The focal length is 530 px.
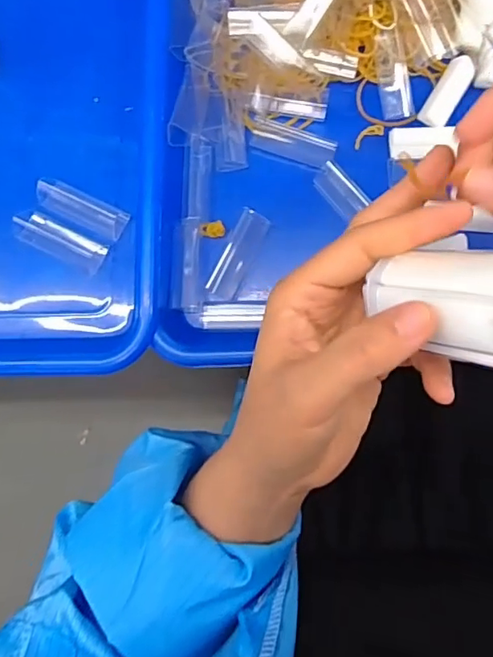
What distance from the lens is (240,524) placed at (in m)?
0.255

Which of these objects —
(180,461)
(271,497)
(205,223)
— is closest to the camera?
(271,497)

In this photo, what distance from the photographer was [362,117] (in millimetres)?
321

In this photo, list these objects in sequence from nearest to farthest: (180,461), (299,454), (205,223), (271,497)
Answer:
(299,454) < (271,497) < (180,461) < (205,223)

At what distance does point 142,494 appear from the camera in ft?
0.920

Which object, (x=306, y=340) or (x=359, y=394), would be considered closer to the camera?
(x=306, y=340)

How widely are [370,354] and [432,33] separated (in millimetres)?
248

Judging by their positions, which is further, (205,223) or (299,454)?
(205,223)

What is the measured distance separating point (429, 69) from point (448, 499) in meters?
0.292

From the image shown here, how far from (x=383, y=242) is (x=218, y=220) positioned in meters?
0.149

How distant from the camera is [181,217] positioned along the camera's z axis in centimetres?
31.9

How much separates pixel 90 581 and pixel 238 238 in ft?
0.642

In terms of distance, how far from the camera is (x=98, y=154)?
13.45 inches

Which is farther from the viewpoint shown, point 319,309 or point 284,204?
point 284,204

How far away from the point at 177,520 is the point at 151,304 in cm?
11.0

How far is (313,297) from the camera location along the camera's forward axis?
0.217 meters

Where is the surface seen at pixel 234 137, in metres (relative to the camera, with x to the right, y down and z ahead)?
(-0.007, -0.122, 0.324)

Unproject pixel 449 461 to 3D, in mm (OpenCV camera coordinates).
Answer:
(147, 93, 388)

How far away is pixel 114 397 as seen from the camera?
141.8cm

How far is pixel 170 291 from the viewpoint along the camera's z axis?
1.029 ft

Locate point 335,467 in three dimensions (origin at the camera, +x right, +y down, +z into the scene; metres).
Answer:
(0.041, 0.060, 0.245)

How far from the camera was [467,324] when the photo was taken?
17.5 cm

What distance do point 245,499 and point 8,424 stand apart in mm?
1198
